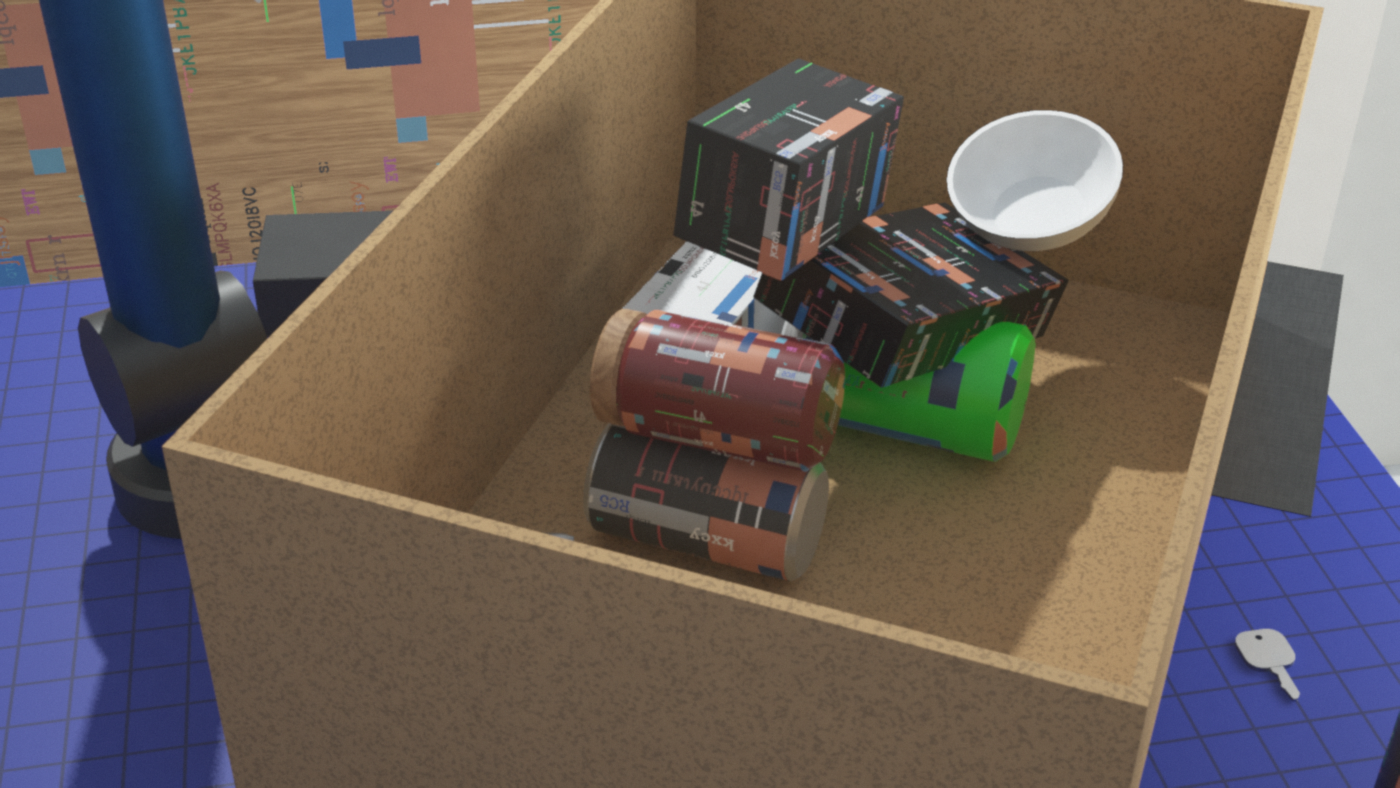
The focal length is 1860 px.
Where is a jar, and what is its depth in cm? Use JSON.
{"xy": [718, 387], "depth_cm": 95.1}
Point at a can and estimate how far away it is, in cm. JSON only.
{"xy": [705, 503], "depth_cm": 98.3}
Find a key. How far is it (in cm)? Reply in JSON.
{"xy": [1268, 656], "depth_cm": 96.9}
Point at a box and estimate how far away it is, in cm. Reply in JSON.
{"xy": [786, 167], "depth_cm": 95.8}
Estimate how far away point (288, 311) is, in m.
1.188
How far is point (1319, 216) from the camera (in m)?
2.144
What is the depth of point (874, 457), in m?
1.099
